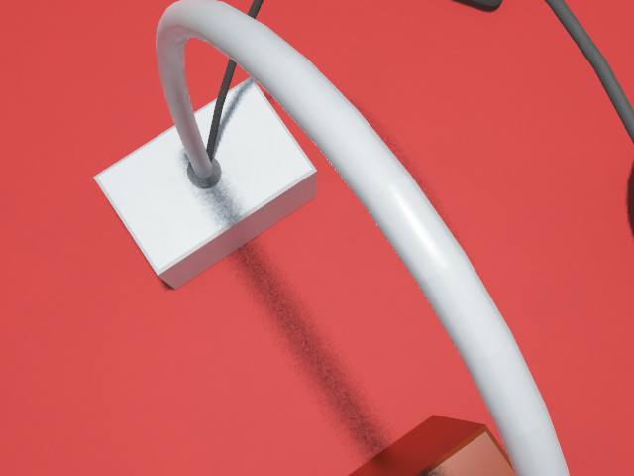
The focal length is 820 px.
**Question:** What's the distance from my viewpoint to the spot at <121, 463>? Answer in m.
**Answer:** 0.495 m

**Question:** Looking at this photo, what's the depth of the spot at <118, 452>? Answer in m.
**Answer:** 0.496 m

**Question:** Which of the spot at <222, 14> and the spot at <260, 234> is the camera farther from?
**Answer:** the spot at <260, 234>

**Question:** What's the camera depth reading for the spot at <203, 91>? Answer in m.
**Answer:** 0.538 m

